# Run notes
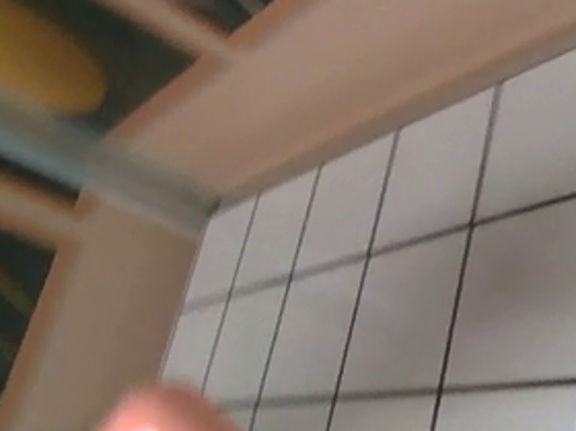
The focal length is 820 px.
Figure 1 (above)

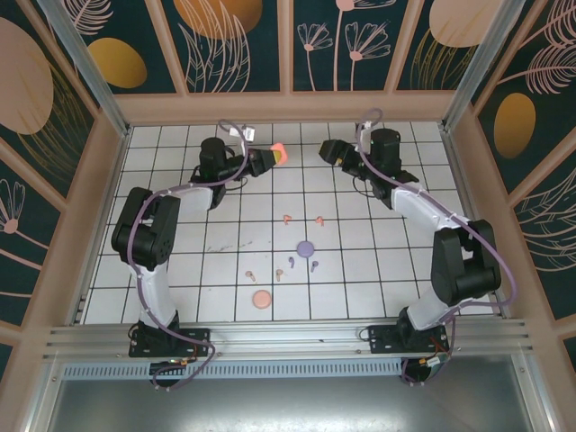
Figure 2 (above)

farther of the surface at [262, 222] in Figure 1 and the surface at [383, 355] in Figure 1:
The surface at [262, 222] in Figure 1.
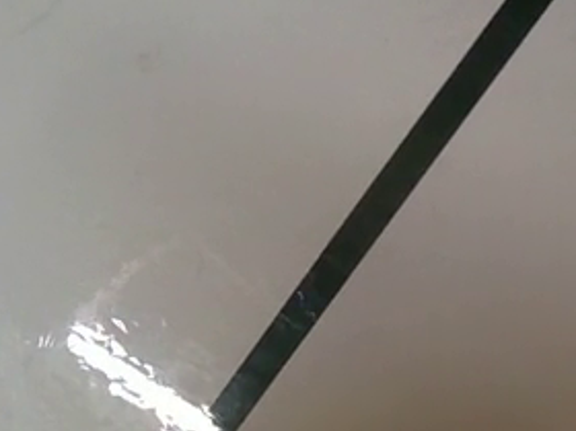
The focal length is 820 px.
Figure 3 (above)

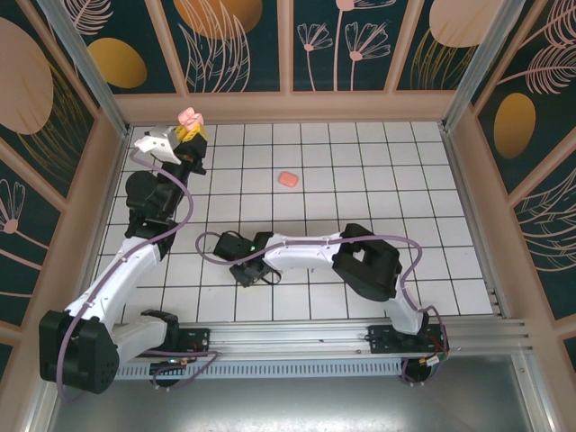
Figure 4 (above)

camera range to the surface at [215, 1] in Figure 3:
8.9 cm.
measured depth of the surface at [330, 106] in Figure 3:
8.7 cm.
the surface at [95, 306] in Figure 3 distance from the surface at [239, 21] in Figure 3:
3.5 cm.
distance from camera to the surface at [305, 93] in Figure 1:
65.2 cm.
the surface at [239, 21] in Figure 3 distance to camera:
8.9 cm.
